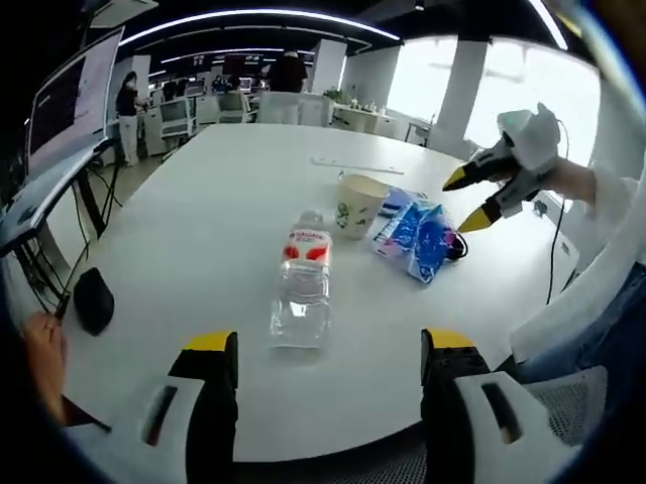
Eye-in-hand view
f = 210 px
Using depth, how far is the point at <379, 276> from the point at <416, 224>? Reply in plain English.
The 3D distance between the point at <379, 276> and the point at <416, 224> comes to 11.7 centimeters.
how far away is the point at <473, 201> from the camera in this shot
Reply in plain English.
The camera is separated from the point at <473, 201> by 61.7 centimeters.
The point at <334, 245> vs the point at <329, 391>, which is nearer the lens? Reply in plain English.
In the comparison between the point at <334, 245> and the point at <329, 391>, the closer to the camera is the point at <329, 391>.
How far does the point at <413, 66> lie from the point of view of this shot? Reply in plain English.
The distance between the camera and the point at <413, 66> comes out to 282.4 centimeters.
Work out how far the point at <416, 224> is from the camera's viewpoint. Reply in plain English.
The depth of the point at <416, 224> is 32.4 centimeters.
